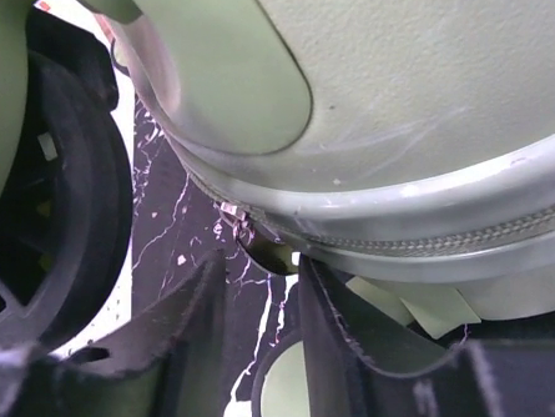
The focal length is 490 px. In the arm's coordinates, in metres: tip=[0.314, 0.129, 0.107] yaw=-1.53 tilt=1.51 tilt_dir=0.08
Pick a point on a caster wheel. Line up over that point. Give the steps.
Caster wheel: pixel (40, 271)
Where the gripper would land: (370, 349)
Gap right in the image ≈ 0.003 m
Gap up in the image ≈ -0.035 m (measured in the arm's xy plane; from this camera angle, the point appears above the landing spot)
Image right, in the arm's axes = (cos(yaw), sin(yaw)) = (cos(-1.53), sin(-1.53)) = (0.041, -0.999)
Image up, in the arm's axes = (-sin(yaw), cos(yaw)) = (0.999, 0.041)
Move = gap right × image right + gap up × image up = 0.003 × (0.041, -0.999) + (-0.035) × (0.999, 0.041) = (-0.035, -0.004) m
New position = tip + move = (0.314, 0.129) + (-0.035, -0.004) = (0.279, 0.125) m
Length of the move = √((-0.035)² + (-0.004)²) = 0.035 m
Lined up before moving (within 0.02 m)? 0.035 ≥ 0.02, so no
